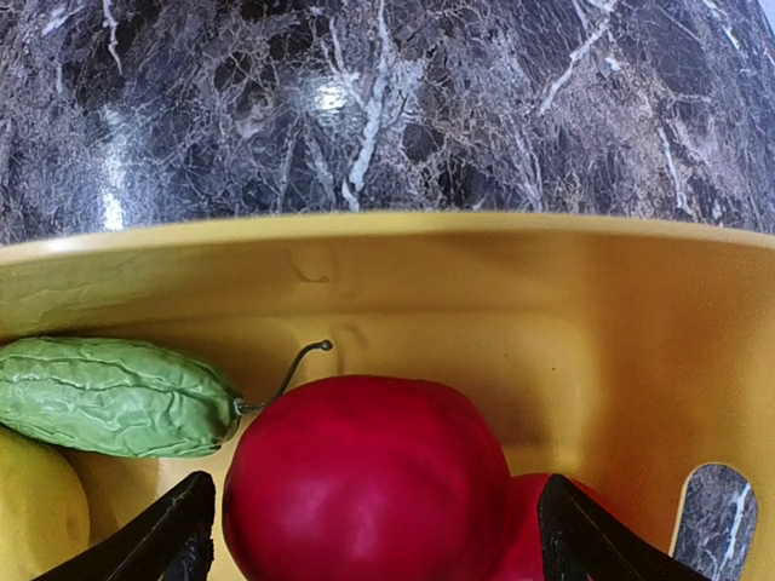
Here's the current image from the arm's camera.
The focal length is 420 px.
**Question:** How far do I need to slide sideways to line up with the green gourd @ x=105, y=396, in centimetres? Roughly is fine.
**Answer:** 8 cm to the left.

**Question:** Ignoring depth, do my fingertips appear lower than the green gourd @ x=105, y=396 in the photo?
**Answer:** Yes.

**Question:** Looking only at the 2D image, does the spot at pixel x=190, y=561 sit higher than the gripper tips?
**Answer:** No.

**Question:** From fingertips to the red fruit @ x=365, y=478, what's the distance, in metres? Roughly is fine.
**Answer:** I'd put it at 0.02 m.

